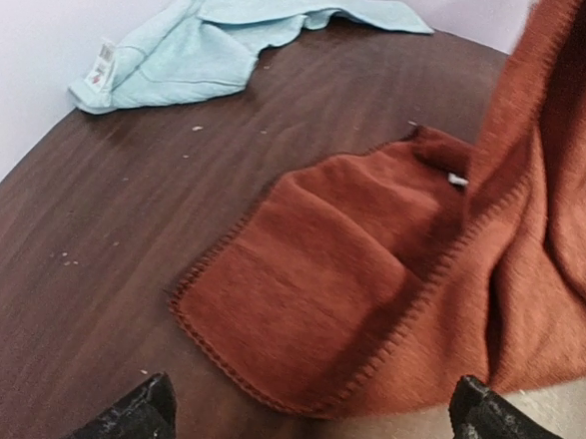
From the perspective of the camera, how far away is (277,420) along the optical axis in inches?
5.26

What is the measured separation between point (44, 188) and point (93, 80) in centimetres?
11.0

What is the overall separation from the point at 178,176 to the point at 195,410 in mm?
150

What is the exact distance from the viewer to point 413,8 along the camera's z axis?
428 millimetres

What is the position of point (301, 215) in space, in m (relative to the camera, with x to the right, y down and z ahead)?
(0.005, -0.002, 0.185)

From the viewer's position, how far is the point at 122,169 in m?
0.229

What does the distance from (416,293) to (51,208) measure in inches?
9.95

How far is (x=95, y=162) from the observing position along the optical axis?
0.772 ft

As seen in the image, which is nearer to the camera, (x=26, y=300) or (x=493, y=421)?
(x=493, y=421)

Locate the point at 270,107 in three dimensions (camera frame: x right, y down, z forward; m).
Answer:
(-0.019, -0.092, 0.265)

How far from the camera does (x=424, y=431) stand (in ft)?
0.415

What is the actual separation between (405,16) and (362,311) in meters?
0.406

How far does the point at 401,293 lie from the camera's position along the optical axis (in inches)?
6.19

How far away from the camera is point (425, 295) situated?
0.146 metres

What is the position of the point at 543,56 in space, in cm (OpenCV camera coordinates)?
(12.6, -8.5, 12.4)

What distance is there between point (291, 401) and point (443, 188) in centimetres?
16.0

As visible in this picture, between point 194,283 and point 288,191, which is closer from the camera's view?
point 194,283

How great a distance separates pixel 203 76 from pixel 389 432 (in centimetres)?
29.7

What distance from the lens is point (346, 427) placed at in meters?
0.130

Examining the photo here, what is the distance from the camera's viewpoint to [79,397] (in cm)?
13.5

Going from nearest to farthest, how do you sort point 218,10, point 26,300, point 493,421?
point 493,421, point 26,300, point 218,10

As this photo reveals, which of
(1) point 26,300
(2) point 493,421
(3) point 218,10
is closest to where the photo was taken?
(2) point 493,421

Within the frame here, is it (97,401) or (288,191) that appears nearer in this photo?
(97,401)
